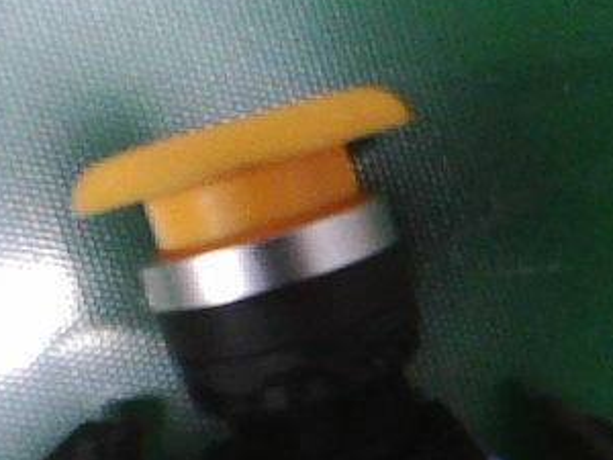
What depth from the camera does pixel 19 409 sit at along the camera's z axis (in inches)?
5.31

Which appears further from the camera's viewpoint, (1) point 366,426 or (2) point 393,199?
(2) point 393,199

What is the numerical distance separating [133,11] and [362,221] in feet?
0.154

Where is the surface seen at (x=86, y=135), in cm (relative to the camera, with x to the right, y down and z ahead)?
(-2.9, -1.2, 13.5)

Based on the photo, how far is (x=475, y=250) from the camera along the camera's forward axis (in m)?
0.136

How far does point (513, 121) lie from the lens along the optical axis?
136 mm

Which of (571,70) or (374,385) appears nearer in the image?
(374,385)

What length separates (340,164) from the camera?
114mm

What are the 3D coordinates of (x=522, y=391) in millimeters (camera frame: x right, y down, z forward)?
(30, 22, 136)

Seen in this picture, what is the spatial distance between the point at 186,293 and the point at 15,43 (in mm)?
47

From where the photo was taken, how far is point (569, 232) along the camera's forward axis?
0.447ft

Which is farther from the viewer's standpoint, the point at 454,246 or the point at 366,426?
the point at 454,246

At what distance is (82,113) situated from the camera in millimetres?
135

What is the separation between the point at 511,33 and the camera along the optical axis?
0.445 ft

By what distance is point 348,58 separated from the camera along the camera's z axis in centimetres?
13.5

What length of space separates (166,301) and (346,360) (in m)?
0.022

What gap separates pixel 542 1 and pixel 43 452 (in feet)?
0.297
